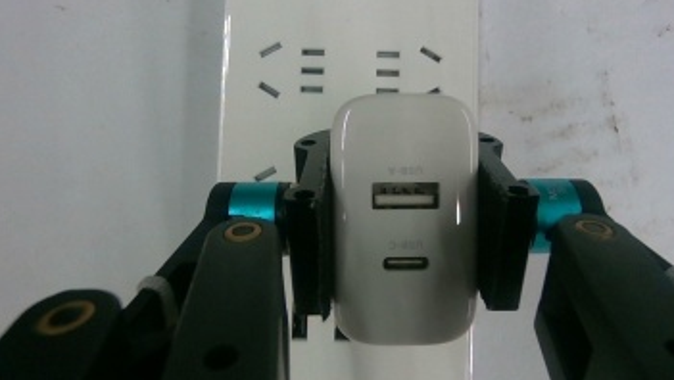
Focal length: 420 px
1. What depth does the camera see the charger at x=402, y=237 at? Tell me briefly.
The charger at x=402, y=237 lies at roughly 94 millimeters from the camera.
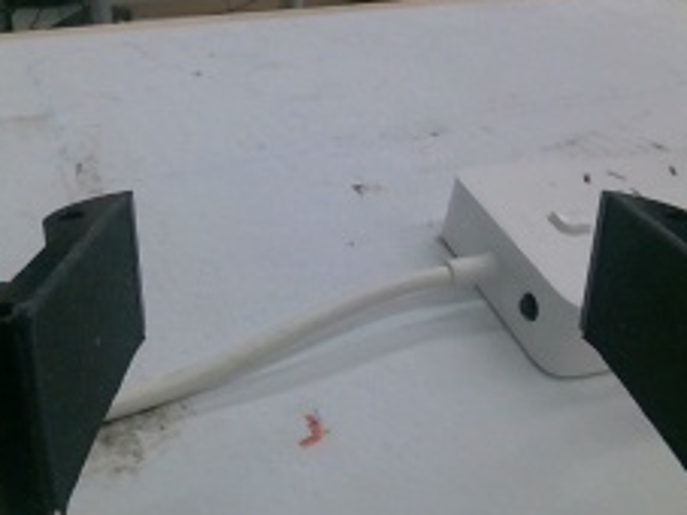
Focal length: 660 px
2. What depth does the camera see the white mat at x=270, y=92 at? Tell me briefly.
The white mat at x=270, y=92 lies at roughly 381 millimeters from the camera.
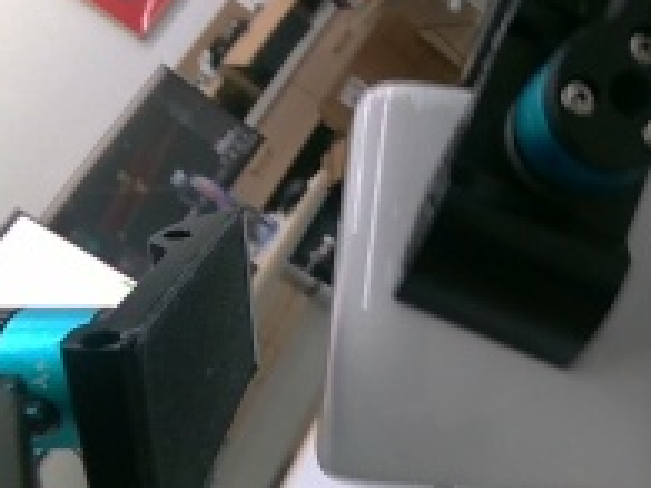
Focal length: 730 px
3. What depth does the camera see the spot at pixel x=272, y=442 at? Tell me briefly.
The spot at pixel x=272, y=442 lies at roughly 1963 millimeters from the camera.
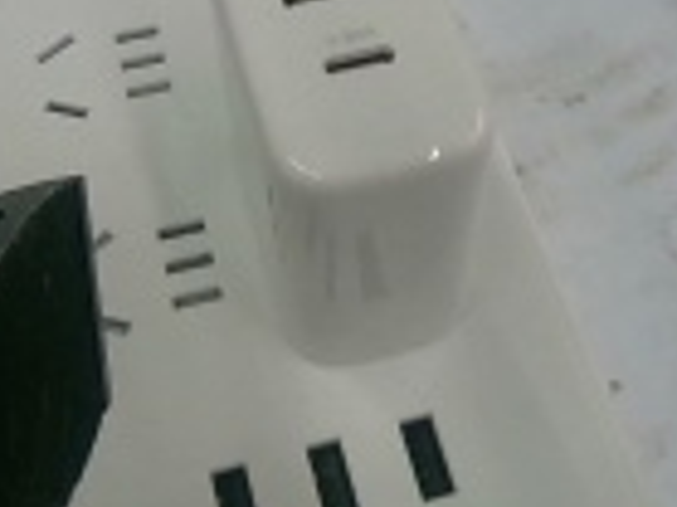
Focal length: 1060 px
4. What depth does the camera see the spot at pixel x=372, y=309 at? Tell me briefly.
The spot at pixel x=372, y=309 lies at roughly 145 millimeters from the camera.
